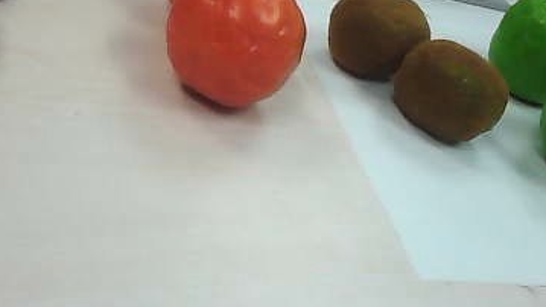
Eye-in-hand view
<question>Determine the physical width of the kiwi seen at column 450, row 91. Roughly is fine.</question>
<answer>0.07 m</answer>
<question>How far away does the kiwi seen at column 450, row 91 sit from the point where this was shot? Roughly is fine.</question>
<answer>0.42 m</answer>
